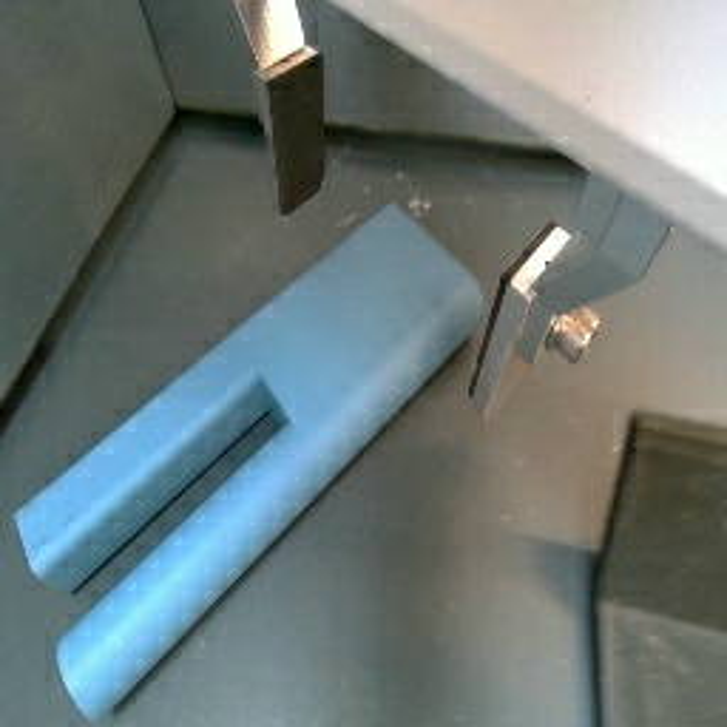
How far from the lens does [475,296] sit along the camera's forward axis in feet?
0.519

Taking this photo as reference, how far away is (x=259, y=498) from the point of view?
0.415 ft

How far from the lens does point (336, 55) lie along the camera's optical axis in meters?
0.217

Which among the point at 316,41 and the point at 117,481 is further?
the point at 316,41

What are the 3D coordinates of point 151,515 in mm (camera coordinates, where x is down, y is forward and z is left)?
(36, 143, 66)

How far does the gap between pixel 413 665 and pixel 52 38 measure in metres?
0.240

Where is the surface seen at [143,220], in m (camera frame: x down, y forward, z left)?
(-0.053, 0.211, 0.101)

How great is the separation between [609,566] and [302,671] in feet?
0.287

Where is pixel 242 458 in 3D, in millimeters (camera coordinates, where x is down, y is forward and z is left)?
(24, 154, 39)

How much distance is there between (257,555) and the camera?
0.420 feet

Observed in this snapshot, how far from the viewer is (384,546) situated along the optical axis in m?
0.139

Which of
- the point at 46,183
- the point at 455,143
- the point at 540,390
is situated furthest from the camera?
the point at 455,143

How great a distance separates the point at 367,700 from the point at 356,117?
18.9cm

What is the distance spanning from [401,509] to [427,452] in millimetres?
18

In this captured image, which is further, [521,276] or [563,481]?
[563,481]

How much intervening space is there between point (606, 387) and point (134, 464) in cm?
16.0

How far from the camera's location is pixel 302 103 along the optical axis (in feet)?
0.466

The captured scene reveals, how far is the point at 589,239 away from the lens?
0.094 m

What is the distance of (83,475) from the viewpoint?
13.3 centimetres

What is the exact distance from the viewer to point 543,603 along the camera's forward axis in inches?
5.10

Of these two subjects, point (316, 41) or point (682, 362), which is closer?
point (682, 362)

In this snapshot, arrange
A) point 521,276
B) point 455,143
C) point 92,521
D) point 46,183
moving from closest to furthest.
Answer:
point 521,276 < point 92,521 < point 46,183 < point 455,143

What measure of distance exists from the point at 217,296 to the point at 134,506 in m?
0.077
